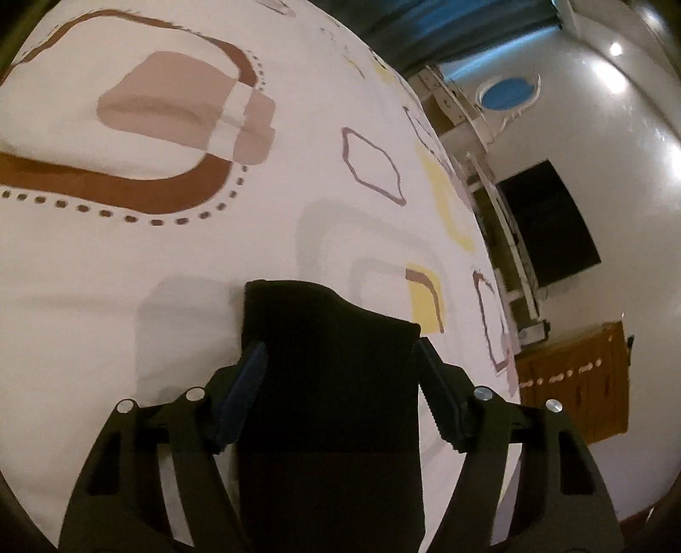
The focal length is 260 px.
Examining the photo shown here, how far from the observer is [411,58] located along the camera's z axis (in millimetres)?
2002

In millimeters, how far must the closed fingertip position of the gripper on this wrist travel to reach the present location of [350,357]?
20

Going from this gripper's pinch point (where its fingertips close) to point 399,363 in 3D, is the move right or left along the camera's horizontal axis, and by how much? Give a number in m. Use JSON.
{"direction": "right", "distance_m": 0.040}

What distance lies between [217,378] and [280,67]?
0.295 m

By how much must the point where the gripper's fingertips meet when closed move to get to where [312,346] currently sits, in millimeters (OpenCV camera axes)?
(-15, 0, 3)

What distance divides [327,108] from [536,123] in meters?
2.488

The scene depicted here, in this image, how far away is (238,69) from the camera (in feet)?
0.533

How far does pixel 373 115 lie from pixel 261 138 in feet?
0.909

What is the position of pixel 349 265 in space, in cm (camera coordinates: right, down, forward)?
(0.7, -0.7, 18.8)

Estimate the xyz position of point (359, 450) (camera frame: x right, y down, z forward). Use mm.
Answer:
(11, 96, 120)

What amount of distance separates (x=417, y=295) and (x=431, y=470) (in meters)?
0.174

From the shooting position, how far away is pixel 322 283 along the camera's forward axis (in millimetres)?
162

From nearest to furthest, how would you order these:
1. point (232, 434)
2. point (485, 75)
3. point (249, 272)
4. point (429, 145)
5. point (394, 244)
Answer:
1. point (232, 434)
2. point (249, 272)
3. point (394, 244)
4. point (429, 145)
5. point (485, 75)

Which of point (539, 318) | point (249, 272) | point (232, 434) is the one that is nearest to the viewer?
point (232, 434)

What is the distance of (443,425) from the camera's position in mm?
72

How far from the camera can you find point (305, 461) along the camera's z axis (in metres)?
0.100

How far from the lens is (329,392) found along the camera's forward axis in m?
0.127

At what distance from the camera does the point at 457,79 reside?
212.5 centimetres

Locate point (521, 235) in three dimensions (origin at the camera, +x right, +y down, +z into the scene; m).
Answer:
(1.216, -0.262, 1.417)

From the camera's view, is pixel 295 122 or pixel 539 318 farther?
pixel 539 318

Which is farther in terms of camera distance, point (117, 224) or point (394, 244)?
point (394, 244)

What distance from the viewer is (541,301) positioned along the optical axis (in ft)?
4.347

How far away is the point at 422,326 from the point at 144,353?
8.85 inches

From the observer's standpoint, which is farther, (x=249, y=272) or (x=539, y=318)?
(x=539, y=318)

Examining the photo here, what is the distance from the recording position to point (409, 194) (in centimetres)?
32.6

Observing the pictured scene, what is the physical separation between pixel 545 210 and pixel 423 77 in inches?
72.37

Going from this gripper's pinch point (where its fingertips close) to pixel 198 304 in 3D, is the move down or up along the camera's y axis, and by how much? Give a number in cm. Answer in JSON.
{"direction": "up", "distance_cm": 2.4}
